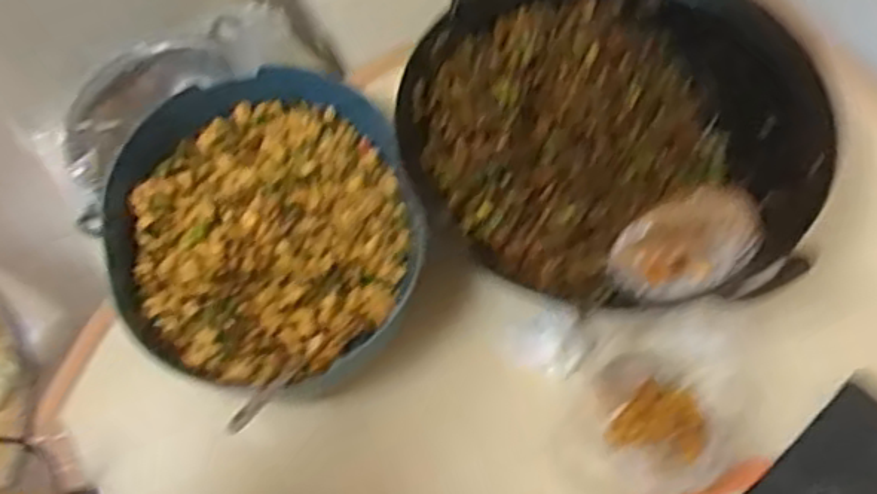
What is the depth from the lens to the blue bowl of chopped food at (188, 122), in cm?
76.1
